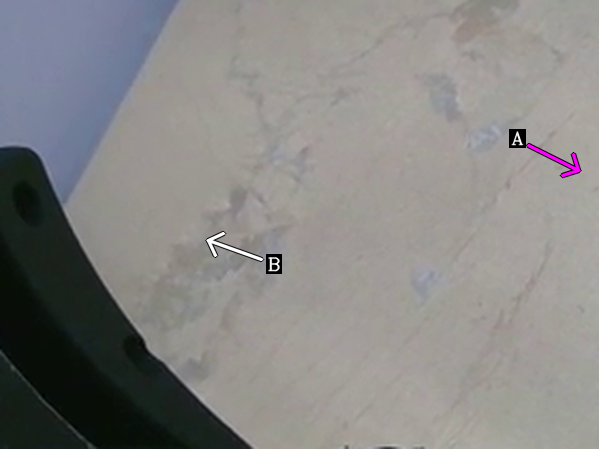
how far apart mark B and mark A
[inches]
9.2in.
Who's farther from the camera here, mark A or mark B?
Mark B.
